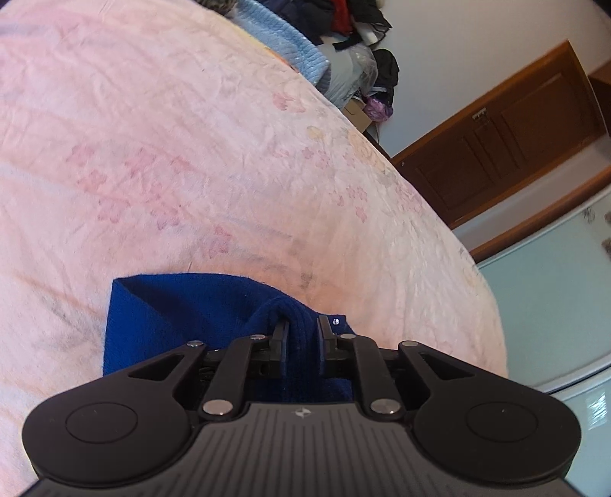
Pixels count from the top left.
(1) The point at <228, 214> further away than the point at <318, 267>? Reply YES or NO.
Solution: NO
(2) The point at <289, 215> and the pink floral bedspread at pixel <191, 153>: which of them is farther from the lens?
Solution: the point at <289, 215>
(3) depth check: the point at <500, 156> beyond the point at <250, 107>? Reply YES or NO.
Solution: YES
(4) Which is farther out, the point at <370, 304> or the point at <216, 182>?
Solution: the point at <370, 304>
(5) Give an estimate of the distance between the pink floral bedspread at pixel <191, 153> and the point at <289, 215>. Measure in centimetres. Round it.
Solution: 10 centimetres
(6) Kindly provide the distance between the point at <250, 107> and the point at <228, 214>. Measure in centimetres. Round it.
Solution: 16 centimetres
